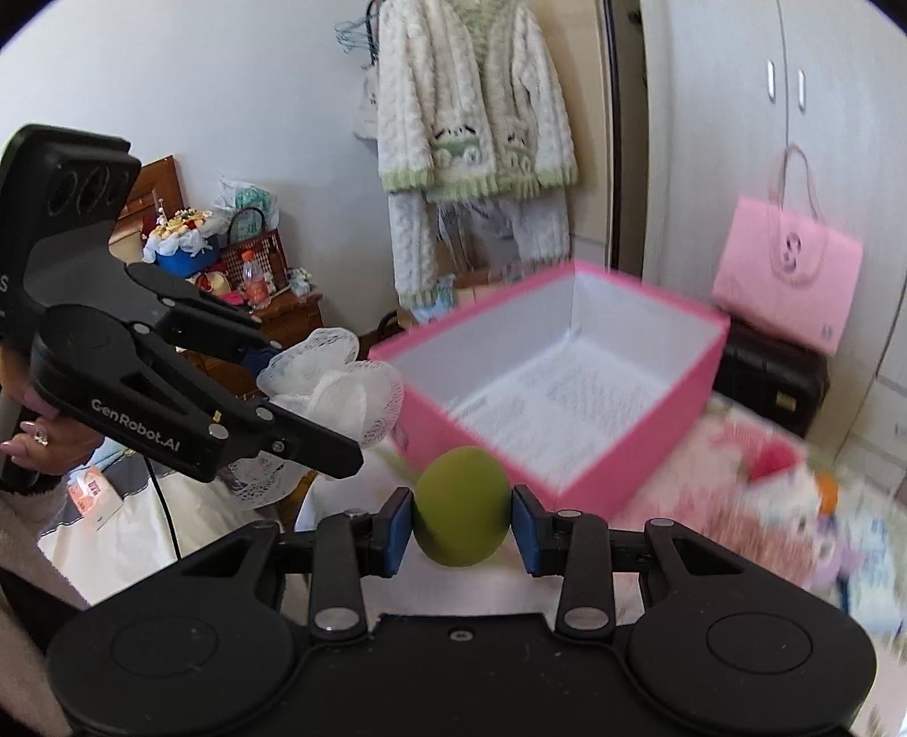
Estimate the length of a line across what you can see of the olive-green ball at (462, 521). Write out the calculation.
Physical size ≈ 3.9 cm
Opposite edges: (462, 447), (462, 566)
Apparent size = 566 − 447 = 119 px
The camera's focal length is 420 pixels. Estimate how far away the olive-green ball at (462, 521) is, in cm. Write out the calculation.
Distance = focal length × physical size ÷ apparent size = 420 × 3.9 ÷ 119 = 13.8 cm
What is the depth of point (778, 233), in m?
0.643
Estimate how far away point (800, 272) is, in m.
0.619
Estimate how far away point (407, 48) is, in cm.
71.7
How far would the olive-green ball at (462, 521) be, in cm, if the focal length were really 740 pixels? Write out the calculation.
Distance = focal length × physical size ÷ apparent size = 740 × 3.9 ÷ 119 = 24.3 cm
